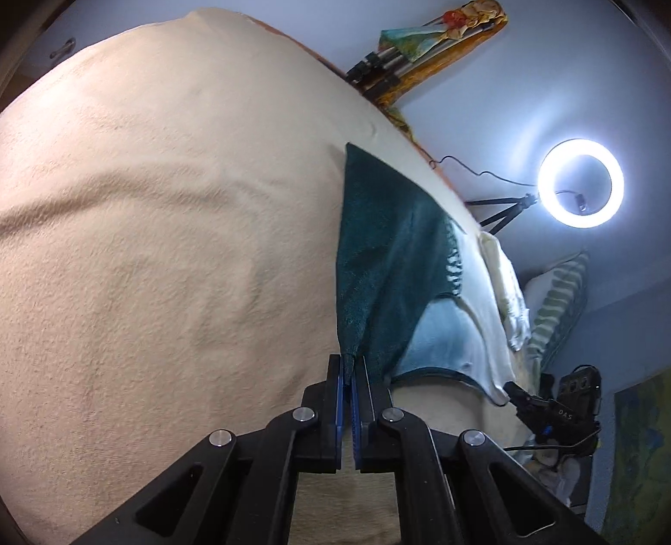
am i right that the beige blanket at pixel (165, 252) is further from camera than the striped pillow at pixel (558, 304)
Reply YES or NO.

NO.

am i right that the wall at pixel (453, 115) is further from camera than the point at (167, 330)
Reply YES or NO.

YES.

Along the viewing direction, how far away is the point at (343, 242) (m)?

0.181 metres.

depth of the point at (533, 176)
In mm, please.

528 millimetres.

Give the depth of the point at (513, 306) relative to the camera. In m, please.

0.488 metres.

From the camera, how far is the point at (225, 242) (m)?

0.121 metres.

